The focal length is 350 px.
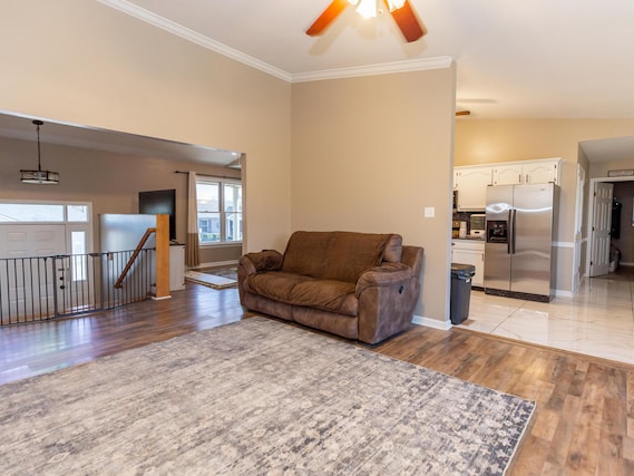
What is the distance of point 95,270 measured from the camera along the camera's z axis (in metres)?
7.26

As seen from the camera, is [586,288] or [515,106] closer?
[515,106]

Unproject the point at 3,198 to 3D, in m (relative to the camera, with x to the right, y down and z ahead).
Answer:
(-5.45, -0.68, 6.17)

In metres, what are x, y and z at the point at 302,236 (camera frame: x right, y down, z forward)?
(-0.19, -0.02, 4.69)

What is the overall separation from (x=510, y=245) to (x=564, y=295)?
48.7 inches

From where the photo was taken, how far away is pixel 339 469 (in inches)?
67.7

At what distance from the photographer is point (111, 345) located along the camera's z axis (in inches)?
131

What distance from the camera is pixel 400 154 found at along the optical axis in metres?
4.20

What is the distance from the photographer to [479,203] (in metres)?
5.98

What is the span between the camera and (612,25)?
272cm

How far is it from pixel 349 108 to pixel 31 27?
3212 millimetres

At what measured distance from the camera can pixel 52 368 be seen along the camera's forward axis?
2813 millimetres

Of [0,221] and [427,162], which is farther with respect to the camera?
[0,221]

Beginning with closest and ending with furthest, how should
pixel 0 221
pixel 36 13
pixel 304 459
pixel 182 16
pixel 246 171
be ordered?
pixel 304 459 < pixel 36 13 < pixel 182 16 < pixel 246 171 < pixel 0 221

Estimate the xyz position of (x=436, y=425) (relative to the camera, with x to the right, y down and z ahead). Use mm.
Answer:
(709, 1111, 2084)

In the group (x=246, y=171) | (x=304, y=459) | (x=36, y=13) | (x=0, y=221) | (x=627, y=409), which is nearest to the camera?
(x=304, y=459)

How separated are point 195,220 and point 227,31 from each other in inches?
206

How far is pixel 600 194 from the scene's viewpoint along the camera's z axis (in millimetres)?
7278

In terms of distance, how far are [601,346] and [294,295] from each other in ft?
10.1

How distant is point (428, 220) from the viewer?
4.03 meters

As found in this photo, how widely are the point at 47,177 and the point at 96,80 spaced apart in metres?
2.81

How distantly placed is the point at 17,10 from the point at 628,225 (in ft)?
40.0
